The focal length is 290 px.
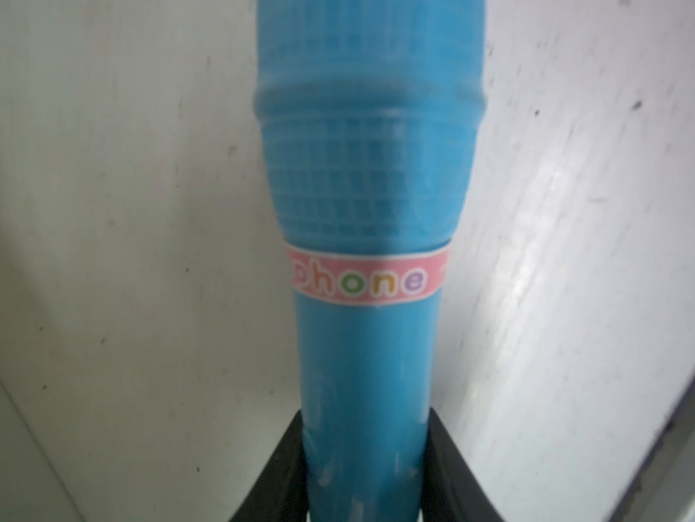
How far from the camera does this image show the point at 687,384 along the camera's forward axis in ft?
0.268

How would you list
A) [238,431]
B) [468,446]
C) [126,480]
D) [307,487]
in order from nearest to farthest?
[307,487] < [468,446] < [238,431] < [126,480]

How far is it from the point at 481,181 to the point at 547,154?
0.018m

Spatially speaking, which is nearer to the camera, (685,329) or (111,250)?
(685,329)

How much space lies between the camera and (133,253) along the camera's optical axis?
4.64 inches

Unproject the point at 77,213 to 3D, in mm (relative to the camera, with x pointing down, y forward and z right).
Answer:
(-17, 119, -103)

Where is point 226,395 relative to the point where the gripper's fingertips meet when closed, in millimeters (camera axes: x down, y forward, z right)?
(2, 28, -56)

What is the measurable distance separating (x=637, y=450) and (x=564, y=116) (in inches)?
4.02

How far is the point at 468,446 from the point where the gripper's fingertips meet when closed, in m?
0.040

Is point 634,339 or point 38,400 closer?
point 634,339

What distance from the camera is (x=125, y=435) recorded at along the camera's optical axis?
0.466 ft

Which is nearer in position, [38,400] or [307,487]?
[307,487]

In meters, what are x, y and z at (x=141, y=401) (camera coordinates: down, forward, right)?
(0.057, 0.135, -0.089)

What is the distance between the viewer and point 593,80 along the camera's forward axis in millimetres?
70

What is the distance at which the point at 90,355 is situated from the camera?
0.443ft

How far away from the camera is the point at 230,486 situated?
135 millimetres

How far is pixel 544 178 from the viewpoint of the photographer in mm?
78

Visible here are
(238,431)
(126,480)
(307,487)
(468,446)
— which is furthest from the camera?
(126,480)

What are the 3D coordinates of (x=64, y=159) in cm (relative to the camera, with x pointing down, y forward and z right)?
(-3.5, 11.5, -10.4)

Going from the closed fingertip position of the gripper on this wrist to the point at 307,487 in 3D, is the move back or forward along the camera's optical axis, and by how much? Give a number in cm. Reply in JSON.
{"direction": "back", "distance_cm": 1.8}

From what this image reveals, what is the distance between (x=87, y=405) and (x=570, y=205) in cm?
20.6

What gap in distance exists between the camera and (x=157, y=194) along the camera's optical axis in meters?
0.109

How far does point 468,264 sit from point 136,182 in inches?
4.65

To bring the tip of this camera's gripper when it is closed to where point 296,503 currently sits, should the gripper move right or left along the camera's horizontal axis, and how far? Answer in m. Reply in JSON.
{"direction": "left", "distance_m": 0.019}

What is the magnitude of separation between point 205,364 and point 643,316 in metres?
0.151

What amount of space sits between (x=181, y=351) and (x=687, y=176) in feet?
0.567

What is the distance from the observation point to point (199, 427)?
131mm
